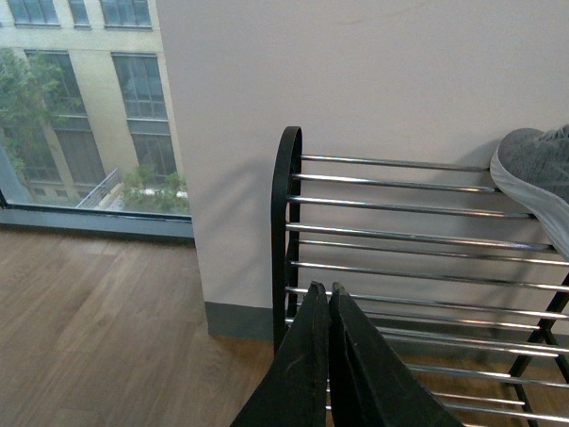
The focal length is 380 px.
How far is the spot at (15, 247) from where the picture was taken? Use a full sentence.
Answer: From where the picture was taken, the spot at (15, 247) is about 121.7 cm away.
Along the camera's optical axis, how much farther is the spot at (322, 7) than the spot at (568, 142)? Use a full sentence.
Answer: The depth offset of the spot at (322, 7) relative to the spot at (568, 142) is 7.2 cm.
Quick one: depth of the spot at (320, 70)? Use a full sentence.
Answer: The camera is separated from the spot at (320, 70) by 50.5 cm.
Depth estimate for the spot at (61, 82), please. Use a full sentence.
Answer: As far as I can tell, the spot at (61, 82) is 103.1 cm from the camera.
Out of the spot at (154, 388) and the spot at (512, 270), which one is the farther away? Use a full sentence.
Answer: Of the spot at (154, 388) and the spot at (512, 270), the one with the larger depth is the spot at (154, 388).
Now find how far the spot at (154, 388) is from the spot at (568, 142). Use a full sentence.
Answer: The Euclidean distance from the spot at (568, 142) to the spot at (154, 388) measures 81.8 cm.
